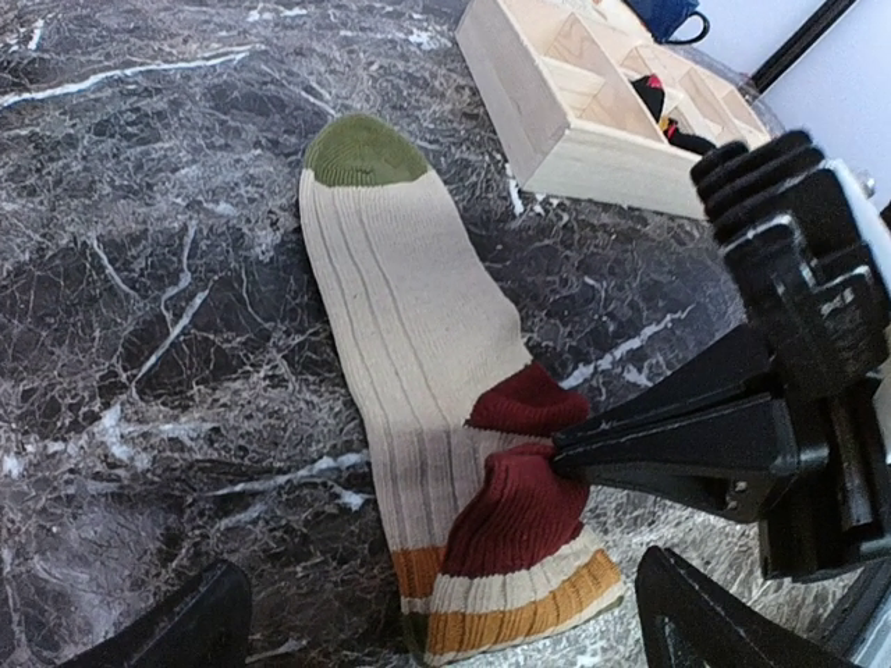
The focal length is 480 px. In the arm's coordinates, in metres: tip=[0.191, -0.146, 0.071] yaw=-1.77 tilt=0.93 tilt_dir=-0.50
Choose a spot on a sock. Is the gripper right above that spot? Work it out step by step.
Sock: pixel (450, 390)
Where the gripper would land: (371, 575)
Error right in the image: about 0.028 m
Error up in the image: about 0.070 m
Image right, in the arm's axes = (cos(yaw), sin(yaw)) = (cos(-1.77), sin(-1.77)) = (-0.198, -0.980)
Image up, in the arm's axes = (-sin(yaw), cos(yaw)) = (0.980, -0.198)
Move = error right * image right + error up * image up = 0.028 * (-0.198, -0.980) + 0.070 * (0.980, -0.198) = (0.063, -0.041) m
Target = tip + move = (0.191, -0.146) + (0.063, -0.041) = (0.254, -0.187) m
Distance to move = sqrt(0.063^2 + (-0.041)^2) = 0.075 m
Lined up (within 0.02 m)? 0.075 >= 0.02, so no
